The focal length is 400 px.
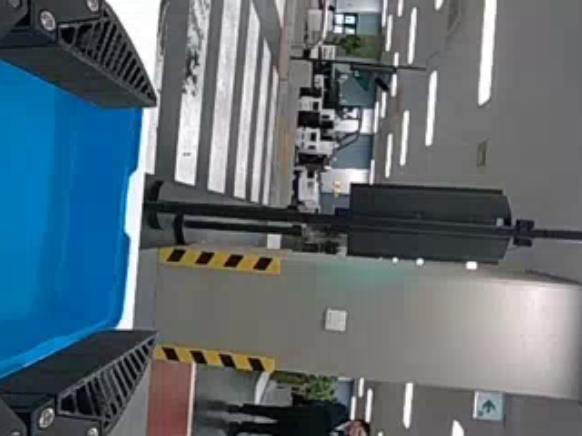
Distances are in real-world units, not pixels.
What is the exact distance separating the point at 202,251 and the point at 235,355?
2.256 feet

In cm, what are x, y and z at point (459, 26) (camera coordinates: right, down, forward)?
(244.0, -278.8, 561.8)

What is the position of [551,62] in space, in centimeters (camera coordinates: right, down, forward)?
(205.4, -122.6, 302.6)

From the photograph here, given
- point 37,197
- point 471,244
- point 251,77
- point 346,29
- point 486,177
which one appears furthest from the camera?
point 346,29

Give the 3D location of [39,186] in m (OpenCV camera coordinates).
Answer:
(-0.285, -0.036, 0.451)

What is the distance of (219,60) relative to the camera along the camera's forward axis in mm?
3435

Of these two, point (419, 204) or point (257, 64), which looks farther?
point (257, 64)

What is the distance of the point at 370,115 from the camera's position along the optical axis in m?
8.84

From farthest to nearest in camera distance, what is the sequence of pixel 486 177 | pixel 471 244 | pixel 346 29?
pixel 346 29, pixel 486 177, pixel 471 244

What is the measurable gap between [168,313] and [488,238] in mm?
1919

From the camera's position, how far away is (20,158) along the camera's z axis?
0.42 metres

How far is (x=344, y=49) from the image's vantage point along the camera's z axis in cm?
880.7

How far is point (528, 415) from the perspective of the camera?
2.90m

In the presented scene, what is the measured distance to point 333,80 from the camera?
344.46 inches

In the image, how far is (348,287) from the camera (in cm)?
245.2

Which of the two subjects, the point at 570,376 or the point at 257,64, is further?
the point at 257,64

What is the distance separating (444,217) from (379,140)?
7230 mm

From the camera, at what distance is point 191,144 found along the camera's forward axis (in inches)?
117.83

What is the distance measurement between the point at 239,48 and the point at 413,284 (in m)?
2.96

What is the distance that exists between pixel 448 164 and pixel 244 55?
3174 millimetres

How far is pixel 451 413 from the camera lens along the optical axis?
4.22 m

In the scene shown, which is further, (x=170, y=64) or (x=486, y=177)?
(x=486, y=177)

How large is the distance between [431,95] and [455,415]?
4998 millimetres
